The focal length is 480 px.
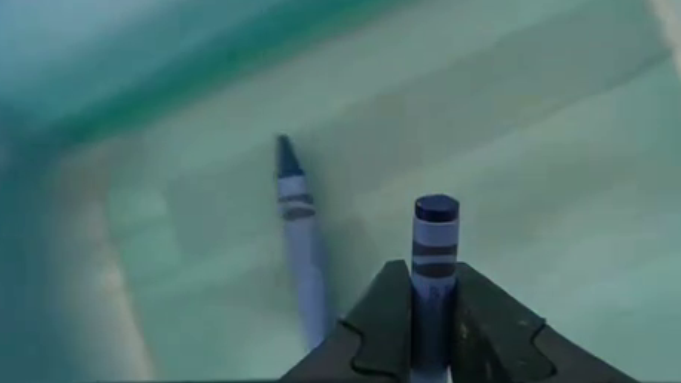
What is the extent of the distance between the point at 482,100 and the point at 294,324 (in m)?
0.08

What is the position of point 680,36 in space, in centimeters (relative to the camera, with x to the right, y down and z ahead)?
(8.5, -3.9, 11.2)

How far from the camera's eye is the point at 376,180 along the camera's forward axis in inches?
5.21

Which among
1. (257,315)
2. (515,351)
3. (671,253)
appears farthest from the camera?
(257,315)

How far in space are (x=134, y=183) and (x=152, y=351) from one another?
51 mm

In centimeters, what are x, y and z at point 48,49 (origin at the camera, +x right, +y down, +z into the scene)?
(-6.2, -3.0, 10.9)

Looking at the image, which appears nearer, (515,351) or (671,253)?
(515,351)

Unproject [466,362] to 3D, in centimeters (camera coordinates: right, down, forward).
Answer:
(2.1, 2.8, 7.6)

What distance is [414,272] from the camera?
0.09m

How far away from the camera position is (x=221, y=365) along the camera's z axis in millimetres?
142

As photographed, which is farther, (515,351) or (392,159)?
(392,159)

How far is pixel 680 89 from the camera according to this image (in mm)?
111

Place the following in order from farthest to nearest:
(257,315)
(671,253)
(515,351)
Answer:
(257,315) > (671,253) > (515,351)

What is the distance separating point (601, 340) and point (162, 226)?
127 mm

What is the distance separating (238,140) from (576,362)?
0.361 ft

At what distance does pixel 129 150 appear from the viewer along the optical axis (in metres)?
0.15

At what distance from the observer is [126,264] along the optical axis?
0.15 m

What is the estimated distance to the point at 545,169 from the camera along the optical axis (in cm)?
12.0

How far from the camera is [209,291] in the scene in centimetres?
14.5

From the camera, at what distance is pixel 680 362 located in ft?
0.35

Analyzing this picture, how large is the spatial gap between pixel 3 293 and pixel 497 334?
12.8cm

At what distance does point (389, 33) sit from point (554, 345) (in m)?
0.10

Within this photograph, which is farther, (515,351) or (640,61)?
(640,61)
